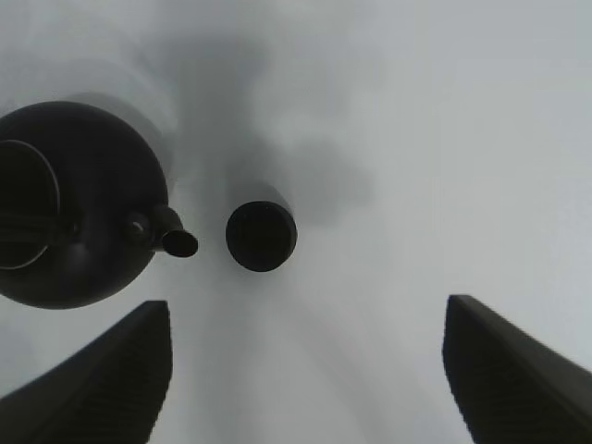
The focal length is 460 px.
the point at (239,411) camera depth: 363 millimetres
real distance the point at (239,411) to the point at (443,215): 216 millimetres
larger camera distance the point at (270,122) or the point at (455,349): the point at (270,122)
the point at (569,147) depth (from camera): 287 millimetres
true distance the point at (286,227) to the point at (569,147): 184 millimetres
